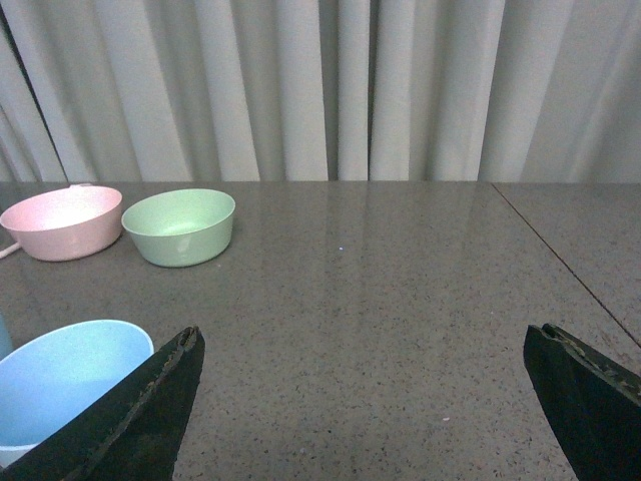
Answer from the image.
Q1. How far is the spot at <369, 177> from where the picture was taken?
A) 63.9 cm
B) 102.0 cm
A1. A

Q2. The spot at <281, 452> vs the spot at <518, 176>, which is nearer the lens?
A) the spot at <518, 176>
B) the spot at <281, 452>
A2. B

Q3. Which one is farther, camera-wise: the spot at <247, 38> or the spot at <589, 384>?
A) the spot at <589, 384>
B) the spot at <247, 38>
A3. B

